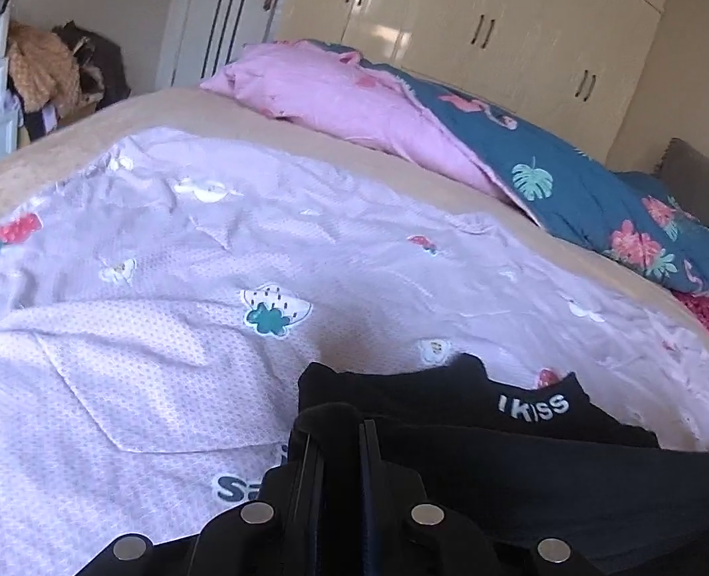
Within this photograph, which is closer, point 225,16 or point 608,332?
point 608,332

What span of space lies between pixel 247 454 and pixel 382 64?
1.271 meters

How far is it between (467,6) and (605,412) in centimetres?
254.6

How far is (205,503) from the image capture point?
0.193 metres

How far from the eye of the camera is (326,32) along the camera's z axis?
2.183 meters

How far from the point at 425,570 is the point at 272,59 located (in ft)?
4.027

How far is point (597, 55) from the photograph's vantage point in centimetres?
210.9

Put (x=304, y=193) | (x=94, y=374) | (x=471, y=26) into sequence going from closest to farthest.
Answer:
(x=94, y=374) < (x=304, y=193) < (x=471, y=26)

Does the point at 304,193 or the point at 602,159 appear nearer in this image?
the point at 304,193

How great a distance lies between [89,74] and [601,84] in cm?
304.7

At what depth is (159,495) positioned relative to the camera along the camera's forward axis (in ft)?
0.608

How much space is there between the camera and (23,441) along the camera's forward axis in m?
0.172

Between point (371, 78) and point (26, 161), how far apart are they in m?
0.940

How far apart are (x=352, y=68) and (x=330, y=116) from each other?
21.6 cm

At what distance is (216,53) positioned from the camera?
2.618m

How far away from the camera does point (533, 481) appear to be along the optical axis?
0.152 metres

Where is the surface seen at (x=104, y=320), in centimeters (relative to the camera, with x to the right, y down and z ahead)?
(-18.2, 1.9, 25.8)

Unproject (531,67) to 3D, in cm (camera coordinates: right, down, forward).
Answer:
(115.7, -147.7, 223.3)

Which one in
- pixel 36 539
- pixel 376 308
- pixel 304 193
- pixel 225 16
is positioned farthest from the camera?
pixel 225 16

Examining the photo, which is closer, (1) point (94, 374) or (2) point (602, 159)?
(1) point (94, 374)

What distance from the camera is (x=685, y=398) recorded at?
491 mm

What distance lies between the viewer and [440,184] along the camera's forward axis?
97.7cm

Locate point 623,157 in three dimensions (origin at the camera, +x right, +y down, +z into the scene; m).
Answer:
(1.907, -0.983, 2.364)
